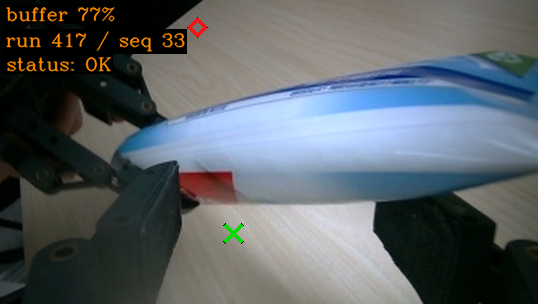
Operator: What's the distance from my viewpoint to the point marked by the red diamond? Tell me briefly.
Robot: Depth: 46.0 cm.
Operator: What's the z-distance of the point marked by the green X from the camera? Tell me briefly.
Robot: It's about 23.6 cm away.
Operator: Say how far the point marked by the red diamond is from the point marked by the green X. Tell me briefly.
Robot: Around 33.0 cm.
